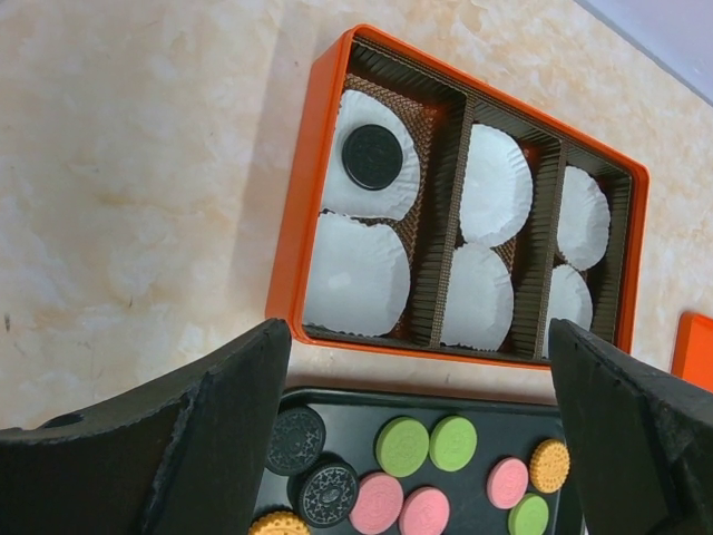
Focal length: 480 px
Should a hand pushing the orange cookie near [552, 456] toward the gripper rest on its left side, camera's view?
no

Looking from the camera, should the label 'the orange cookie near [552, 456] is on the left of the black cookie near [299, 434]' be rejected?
yes

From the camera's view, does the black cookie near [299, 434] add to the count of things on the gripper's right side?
no

